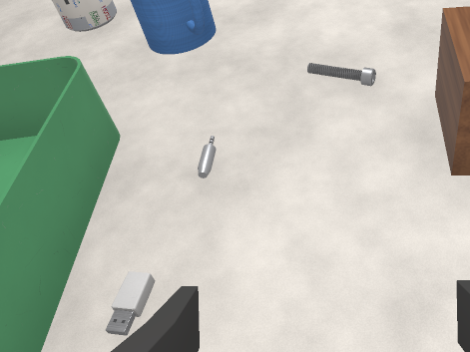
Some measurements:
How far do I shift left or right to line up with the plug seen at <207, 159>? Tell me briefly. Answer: 3in left, approximately.
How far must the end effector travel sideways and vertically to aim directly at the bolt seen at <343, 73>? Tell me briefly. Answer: Roughly 1in right and 4in up.
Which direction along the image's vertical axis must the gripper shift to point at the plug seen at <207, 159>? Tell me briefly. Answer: Move the hand up.
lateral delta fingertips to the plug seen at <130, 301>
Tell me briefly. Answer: It's 4in left.
